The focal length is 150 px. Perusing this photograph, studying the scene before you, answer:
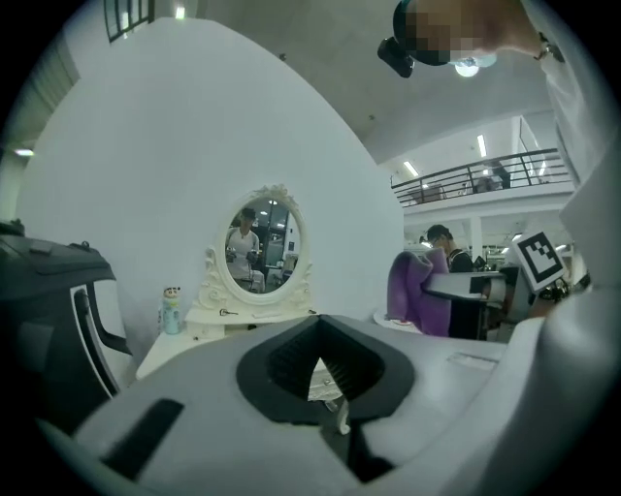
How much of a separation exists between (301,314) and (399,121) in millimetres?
5440

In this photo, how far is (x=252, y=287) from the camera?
795mm

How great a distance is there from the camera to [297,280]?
0.90m

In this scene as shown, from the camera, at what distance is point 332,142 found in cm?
114.9

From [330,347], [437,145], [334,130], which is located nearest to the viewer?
[330,347]

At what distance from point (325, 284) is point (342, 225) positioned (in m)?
0.47

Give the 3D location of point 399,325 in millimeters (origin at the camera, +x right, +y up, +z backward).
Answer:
(683, -637, -1003)

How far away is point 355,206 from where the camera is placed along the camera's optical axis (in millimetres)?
1250

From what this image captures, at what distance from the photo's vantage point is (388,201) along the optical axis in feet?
5.33

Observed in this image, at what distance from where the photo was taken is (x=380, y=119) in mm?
3363

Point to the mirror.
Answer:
[263,247]

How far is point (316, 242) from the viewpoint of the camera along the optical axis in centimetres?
99.5

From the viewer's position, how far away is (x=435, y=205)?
2.77 meters

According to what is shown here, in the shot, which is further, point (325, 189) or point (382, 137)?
point (382, 137)

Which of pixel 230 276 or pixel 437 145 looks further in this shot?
pixel 437 145

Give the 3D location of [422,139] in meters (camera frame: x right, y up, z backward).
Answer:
(3.046, 3.027, -3.019)

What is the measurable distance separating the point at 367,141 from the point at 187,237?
17.962 ft

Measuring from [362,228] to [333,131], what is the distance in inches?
37.93
